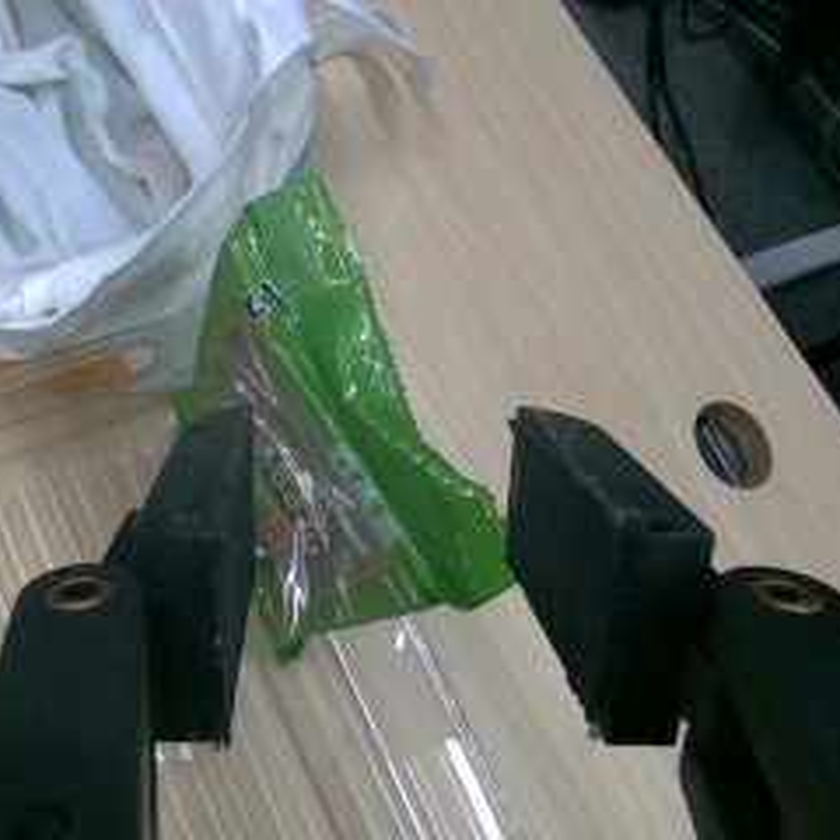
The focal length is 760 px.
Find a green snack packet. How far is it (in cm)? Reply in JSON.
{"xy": [376, 523], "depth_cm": 18.3}
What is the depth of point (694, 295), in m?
0.432
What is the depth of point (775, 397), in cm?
42.1
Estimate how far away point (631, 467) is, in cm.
8.4
